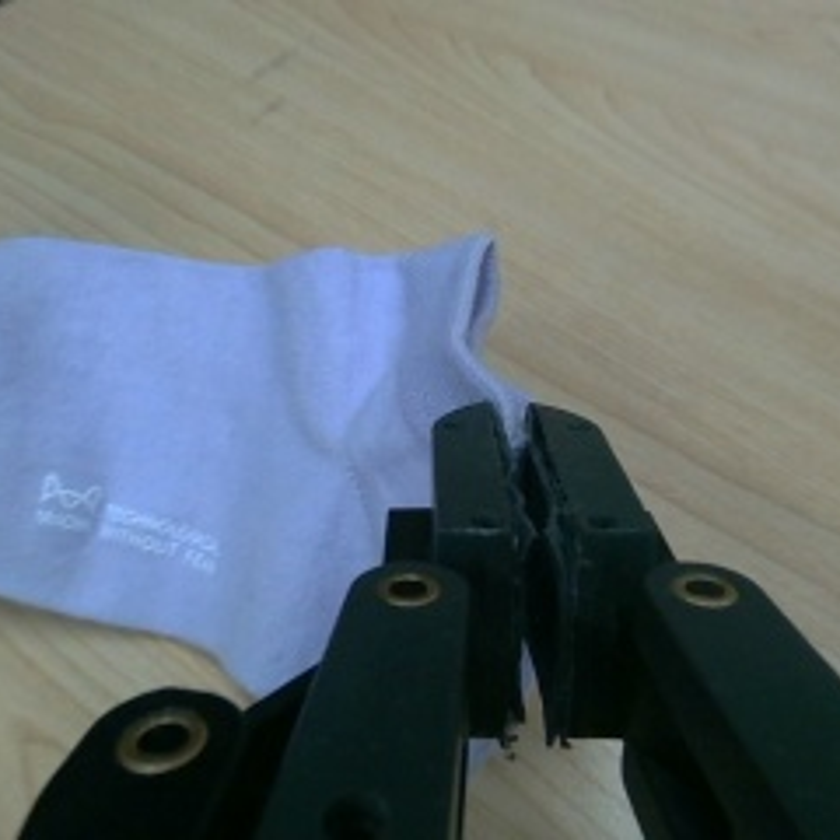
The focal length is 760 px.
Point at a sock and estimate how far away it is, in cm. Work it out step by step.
Location: (113, 432)
Opposite edges: (138, 252), (141, 627)
Apparent span = sqrt((141 - 138)**2 + (627 - 252)**2) = 375 px
Actual span ~ 8.5 cm
Depth = focal length * actual span / apparent span = 760 * 8.5 / 375 = 17.2 cm
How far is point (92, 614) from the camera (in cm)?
15.8
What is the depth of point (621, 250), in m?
0.201
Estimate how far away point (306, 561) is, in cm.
12.8
